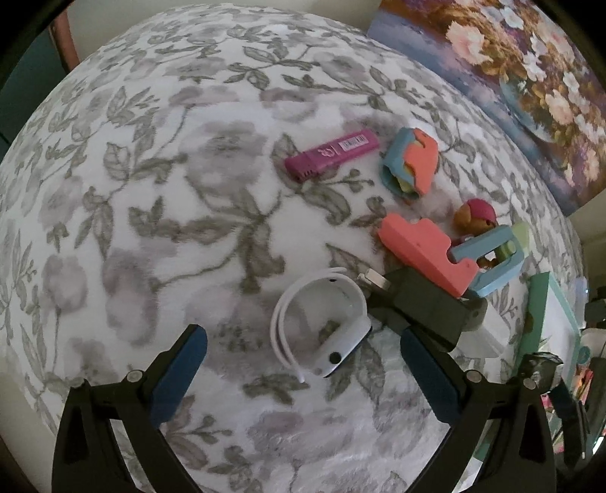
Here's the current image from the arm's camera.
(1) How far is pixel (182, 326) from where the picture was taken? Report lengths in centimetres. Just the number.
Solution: 12.0
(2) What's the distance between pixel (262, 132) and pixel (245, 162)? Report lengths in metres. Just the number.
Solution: 0.031
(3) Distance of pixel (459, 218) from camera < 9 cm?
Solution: No
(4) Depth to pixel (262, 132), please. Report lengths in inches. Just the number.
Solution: 6.1
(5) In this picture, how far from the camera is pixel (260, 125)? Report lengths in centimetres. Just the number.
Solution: 15.7
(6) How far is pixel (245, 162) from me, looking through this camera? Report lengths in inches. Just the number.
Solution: 5.9
